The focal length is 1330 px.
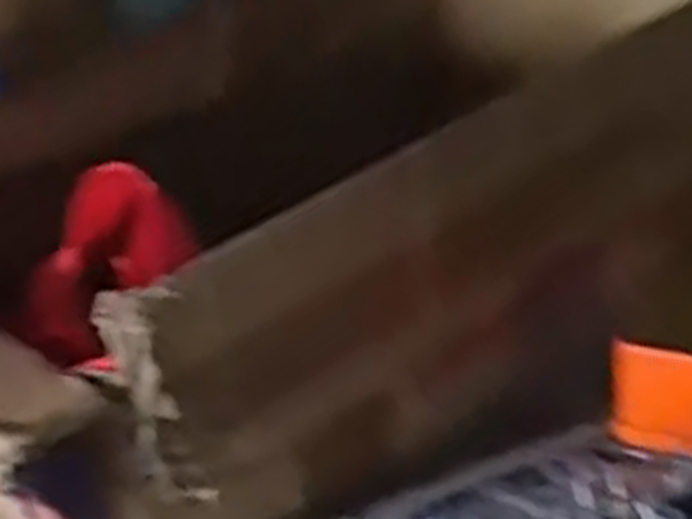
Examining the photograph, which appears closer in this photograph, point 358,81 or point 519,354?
point 519,354

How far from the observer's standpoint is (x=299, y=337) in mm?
634

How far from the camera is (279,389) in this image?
640mm

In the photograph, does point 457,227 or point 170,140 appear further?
point 170,140

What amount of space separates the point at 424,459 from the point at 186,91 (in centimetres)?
27.5

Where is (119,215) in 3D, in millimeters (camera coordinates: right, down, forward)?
(-118, -23, 685)

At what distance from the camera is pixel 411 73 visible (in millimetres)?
951

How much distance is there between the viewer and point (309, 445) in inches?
26.55

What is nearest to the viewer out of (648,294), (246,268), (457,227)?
(246,268)

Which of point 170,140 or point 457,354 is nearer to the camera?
point 457,354

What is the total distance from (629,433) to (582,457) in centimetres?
3.0

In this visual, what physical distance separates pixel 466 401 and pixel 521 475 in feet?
0.17

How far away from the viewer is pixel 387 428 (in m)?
0.71

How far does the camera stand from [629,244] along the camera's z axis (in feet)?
2.67

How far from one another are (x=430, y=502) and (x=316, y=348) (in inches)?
5.36

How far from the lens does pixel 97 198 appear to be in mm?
665

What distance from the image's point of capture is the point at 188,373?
61.4 centimetres

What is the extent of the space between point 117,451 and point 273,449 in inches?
3.27

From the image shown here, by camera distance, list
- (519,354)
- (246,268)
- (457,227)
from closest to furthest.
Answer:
(246,268), (457,227), (519,354)

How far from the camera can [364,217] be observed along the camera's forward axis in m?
0.61

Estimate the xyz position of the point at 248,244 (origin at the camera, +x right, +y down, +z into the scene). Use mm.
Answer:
(-44, -6, 592)

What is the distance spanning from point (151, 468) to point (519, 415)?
0.27 metres

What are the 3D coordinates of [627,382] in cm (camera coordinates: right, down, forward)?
(14.7, 6.4, 70.3)
